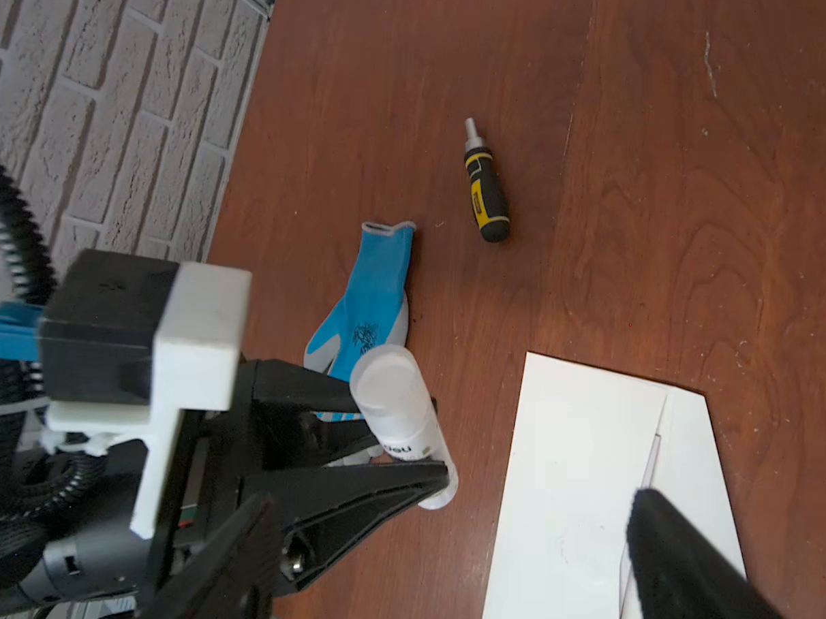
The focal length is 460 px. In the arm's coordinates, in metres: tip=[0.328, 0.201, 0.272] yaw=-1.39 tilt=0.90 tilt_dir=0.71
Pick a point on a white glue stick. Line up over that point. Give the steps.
White glue stick: pixel (386, 380)
Going straight down, the gripper lands at: (658, 428)
Gap right in the image ≈ -0.056 m
Gap up in the image ≈ 0.028 m
Image right, in the arm's axes = (cos(yaw), sin(yaw)) = (cos(-1.39), sin(-1.39)) = (0.180, -0.984)
Image up, in the arm's axes = (-sin(yaw), cos(yaw)) = (0.984, 0.180)
Move = gap right × image right + gap up × image up = -0.056 × (0.180, -0.984) + 0.028 × (0.984, 0.180) = (0.017, 0.060) m
New position = tip + move = (0.328, 0.201) + (0.017, 0.060) = (0.345, 0.261) m
Length of the move = √(0.017² + 0.060²) = 0.062 m
Lined up already (within 0.02 m)? 0.062 ≥ 0.02, so no
